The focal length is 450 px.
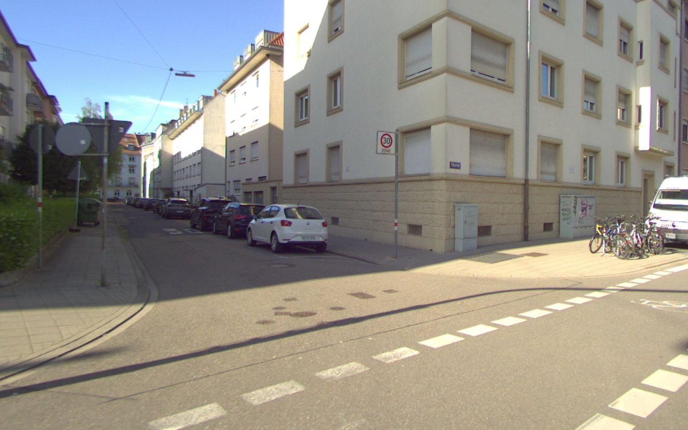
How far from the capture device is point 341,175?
61.8 feet

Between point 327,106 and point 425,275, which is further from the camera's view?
point 327,106

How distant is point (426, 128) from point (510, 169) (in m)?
3.46

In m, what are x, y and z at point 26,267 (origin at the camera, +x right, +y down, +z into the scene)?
(-6.02, 0.96, 8.84)

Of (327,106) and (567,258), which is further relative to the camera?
(327,106)

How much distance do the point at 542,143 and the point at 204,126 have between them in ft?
159

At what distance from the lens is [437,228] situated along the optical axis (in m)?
13.5

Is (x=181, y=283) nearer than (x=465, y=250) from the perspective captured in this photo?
Yes

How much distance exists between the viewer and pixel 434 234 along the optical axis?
13.6 meters

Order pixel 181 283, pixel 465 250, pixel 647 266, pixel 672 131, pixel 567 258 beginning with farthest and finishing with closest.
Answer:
pixel 672 131, pixel 465 250, pixel 567 258, pixel 647 266, pixel 181 283

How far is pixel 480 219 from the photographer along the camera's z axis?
1421 centimetres

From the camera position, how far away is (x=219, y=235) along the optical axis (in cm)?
1911

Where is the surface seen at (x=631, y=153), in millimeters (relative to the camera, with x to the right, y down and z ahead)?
(14082, -2906, 21804)

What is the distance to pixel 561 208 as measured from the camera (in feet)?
57.5

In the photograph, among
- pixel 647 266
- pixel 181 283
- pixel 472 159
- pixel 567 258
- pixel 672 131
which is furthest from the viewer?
pixel 672 131

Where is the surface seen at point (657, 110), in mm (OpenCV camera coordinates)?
(15734, -5033, 22226)

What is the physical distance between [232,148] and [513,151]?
3332cm

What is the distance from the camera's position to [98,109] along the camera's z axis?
253 ft

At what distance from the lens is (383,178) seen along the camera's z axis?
16.0 metres

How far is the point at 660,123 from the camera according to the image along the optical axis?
22.5m

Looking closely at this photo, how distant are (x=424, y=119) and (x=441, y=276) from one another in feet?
20.0

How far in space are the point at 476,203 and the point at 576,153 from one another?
7571 millimetres

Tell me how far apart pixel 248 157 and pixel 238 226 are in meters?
21.4
